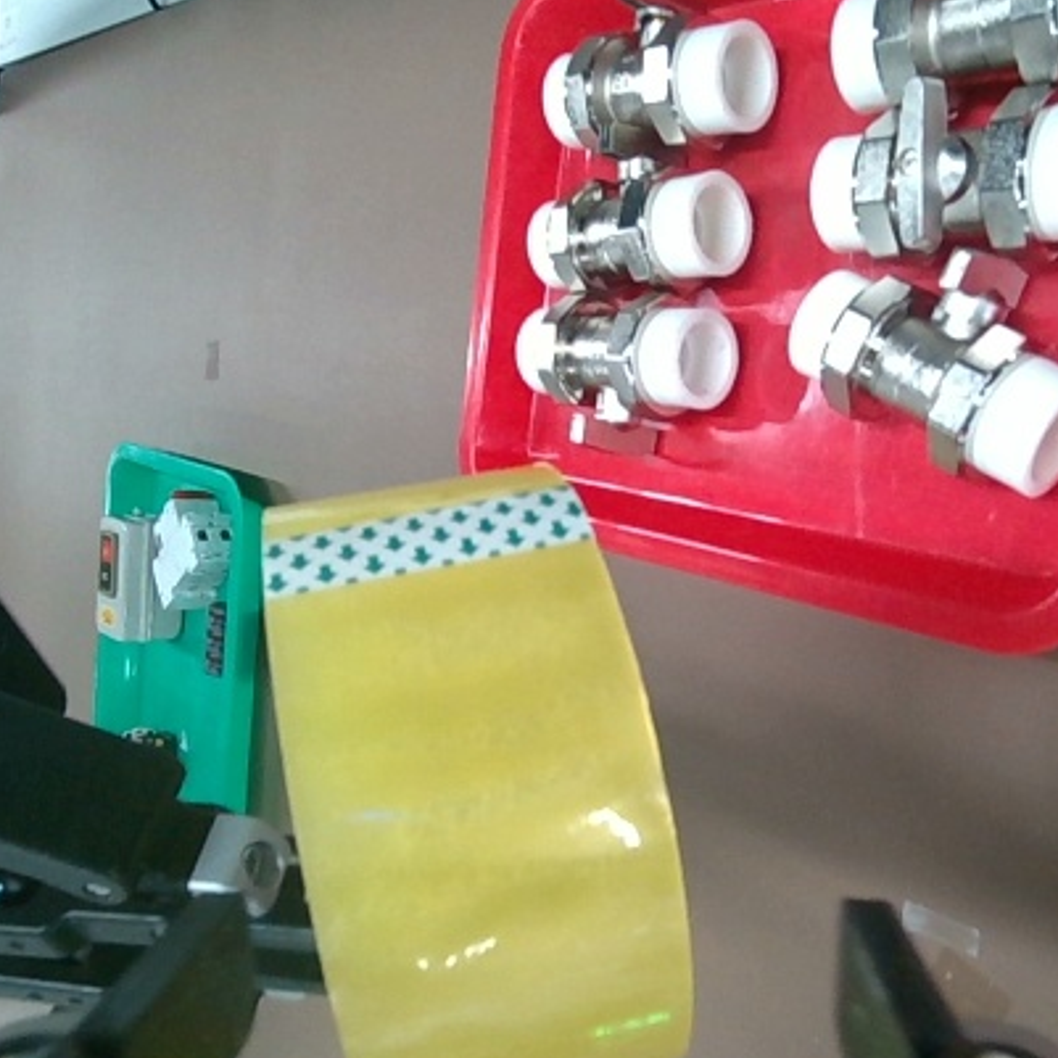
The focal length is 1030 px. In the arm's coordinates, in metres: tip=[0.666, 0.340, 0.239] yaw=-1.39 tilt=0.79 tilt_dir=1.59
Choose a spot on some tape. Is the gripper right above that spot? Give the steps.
Tape: pixel (486, 813)
Where the gripper would land: (556, 924)
Error right in the image ≈ 0.008 m (as if seen from straight overhead; perspective puts the point's pixel left of the landing spot)
Error up in the image ≈ 0.023 m
Image right, in the arm's axes = (cos(yaw), sin(yaw)) = (cos(-1.39), sin(-1.39)) = (0.180, -0.984)
Image up, in the arm's axes = (-sin(yaw), cos(yaw)) = (0.984, 0.180)
Move = error right · image right + error up · image up = 0.008 · (0.180, -0.984) + 0.023 · (0.984, 0.180) = (0.024, -0.004) m
Target = tip + move = (0.666, 0.340) + (0.024, -0.004) = (0.690, 0.336) m
Distance to move = √(0.024² + (-0.004)²) = 0.024 m
Lined up (within 0.02 m)? 0.024 ≥ 0.02, so no
